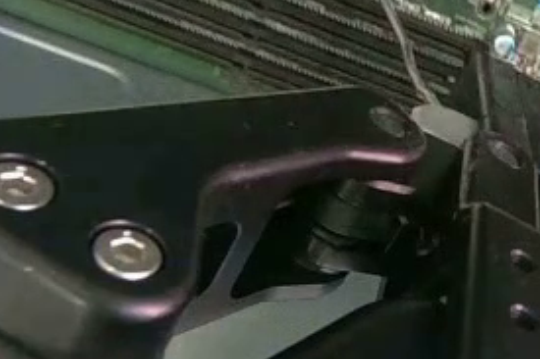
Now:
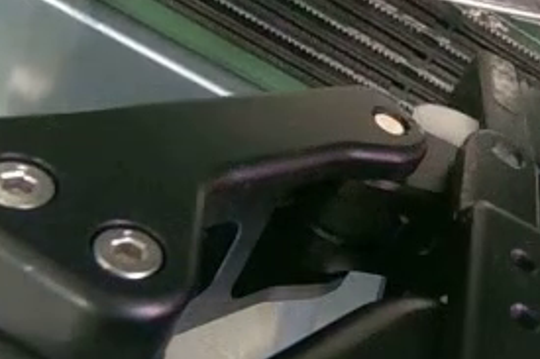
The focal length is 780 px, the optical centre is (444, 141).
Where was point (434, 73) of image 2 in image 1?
[278, 20]
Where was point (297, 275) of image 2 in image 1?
on the gripper
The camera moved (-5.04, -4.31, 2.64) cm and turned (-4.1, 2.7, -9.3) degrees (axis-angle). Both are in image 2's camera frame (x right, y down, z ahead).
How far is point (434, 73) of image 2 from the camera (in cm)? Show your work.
Match in image 1: (278, 20)
Lens distortion: small
Without the rotation = (278, 20) rotated by (4.1, -2.7, 9.3) degrees = (263, -68)
Disparity in x = 263 - 434 = -171 px
Pixels from centre = 263 - 444 = -181 px
Depth = (focal length · move right - pixels from centre · move ahead) / disparity = (780 · (-5.04) - (-181) · 2.64) / (-171) = (-3931.2 - (-477.84)) / (-171) = -3453.36 / (-171) = 20.2 cm
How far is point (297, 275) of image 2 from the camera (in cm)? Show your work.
Match in image 1: it moves with the camera, so can't triangulate
Depth ≈ 10.5 cm
